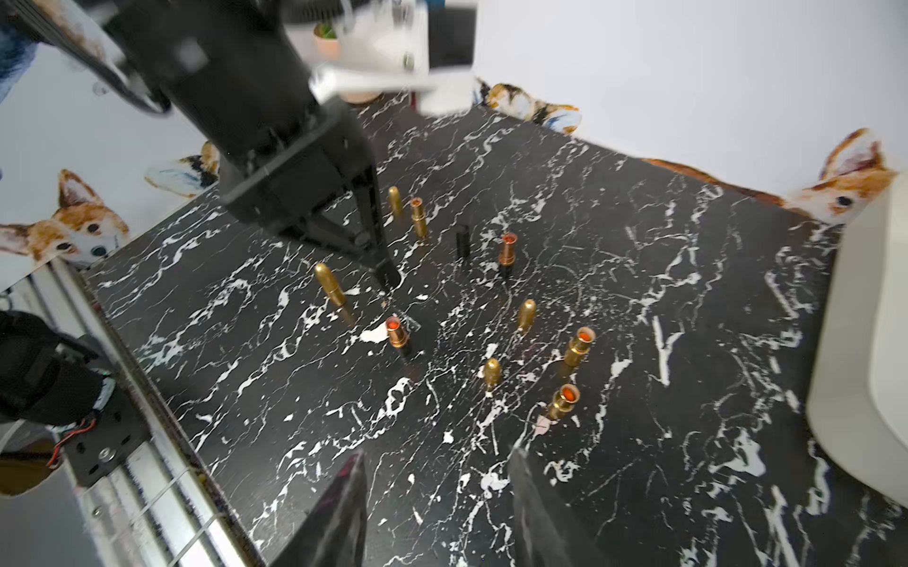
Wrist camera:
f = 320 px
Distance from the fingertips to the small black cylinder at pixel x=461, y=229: 36 centimetres.
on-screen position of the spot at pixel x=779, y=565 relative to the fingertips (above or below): Below.
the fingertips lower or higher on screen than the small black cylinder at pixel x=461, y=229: Lower.
